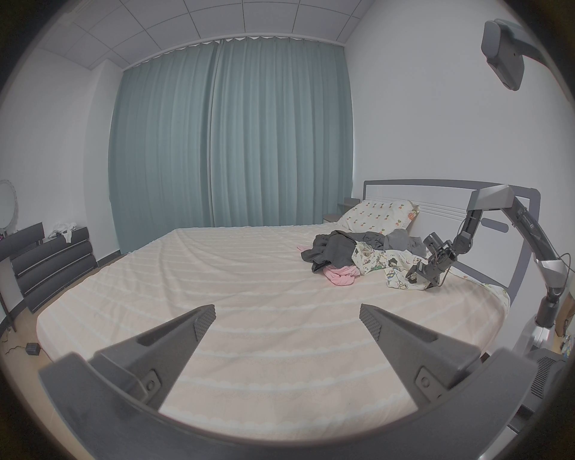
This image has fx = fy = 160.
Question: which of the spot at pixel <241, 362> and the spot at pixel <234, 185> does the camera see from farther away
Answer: the spot at pixel <234, 185>

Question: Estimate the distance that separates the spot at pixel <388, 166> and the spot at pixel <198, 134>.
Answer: 196.8 cm

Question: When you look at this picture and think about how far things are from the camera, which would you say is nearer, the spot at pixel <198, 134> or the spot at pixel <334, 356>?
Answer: the spot at pixel <334, 356>

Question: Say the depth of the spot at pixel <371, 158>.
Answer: 138.3 cm

